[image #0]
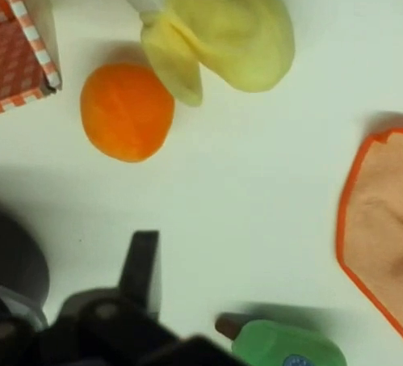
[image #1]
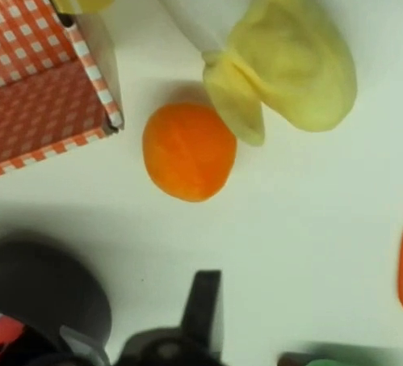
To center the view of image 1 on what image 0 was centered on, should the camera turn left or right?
Right.
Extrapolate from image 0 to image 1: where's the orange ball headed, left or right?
Right.
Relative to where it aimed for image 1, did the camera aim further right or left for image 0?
Right.
